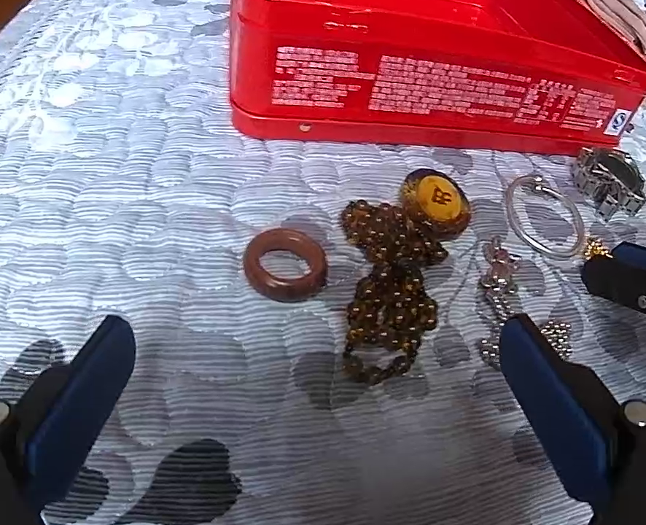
1. The open red tin at (425, 63) closer than the beads at (388, 296)? Yes or no?
no
2. What's the camera's distance to the point at (563, 173)? Give it in inches. Round it.
9
3. Are the camera and the point at (512, 302) separated by more than 20 inches? Yes or no?
no
4. Camera-to-point at (625, 148) range? Give it in inches. Round it.
10
5. Depth of the point at (575, 157) from the viewer? Give it in inches. Round it.
10
